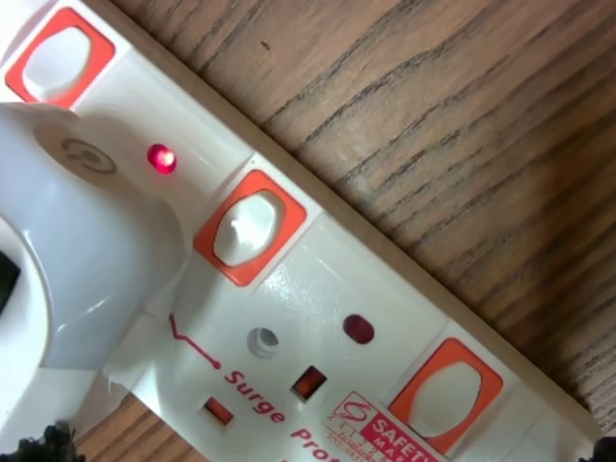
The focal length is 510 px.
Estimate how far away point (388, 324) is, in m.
0.107
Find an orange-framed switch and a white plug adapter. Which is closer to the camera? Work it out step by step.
Orange-framed switch: at (453, 387), depth ≈ 10.6 cm
White plug adapter: at (24, 190), depth ≈ 7.8 cm
Compare the depths: 7.8 < 10.6
Closer: white plug adapter
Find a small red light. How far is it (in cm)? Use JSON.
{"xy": [164, 159], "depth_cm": 10.7}
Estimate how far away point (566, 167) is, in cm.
11.2
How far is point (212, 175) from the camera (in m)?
0.108
